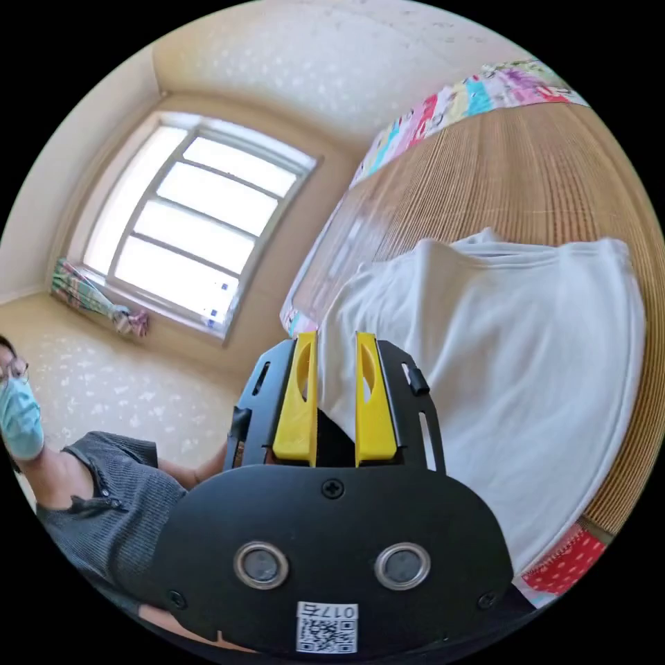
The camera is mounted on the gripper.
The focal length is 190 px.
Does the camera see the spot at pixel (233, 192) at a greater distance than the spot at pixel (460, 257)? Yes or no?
yes
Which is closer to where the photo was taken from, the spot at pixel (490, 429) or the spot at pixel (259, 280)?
Between the spot at pixel (490, 429) and the spot at pixel (259, 280), the one more in the foreground is the spot at pixel (490, 429).
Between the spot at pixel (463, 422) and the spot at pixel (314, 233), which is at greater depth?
When the spot at pixel (463, 422) and the spot at pixel (314, 233) are compared by camera distance, the farther is the spot at pixel (314, 233).
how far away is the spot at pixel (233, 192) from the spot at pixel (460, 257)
The 3D distance between the spot at pixel (460, 257) and the spot at pixel (233, 192) comes to 214 centimetres.
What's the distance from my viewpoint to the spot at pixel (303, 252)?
From the lens, the spot at pixel (303, 252) is about 165 centimetres away.
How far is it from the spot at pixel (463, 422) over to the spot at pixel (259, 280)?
A straight line from the spot at pixel (463, 422) to the spot at pixel (259, 280) would be 175 centimetres long.
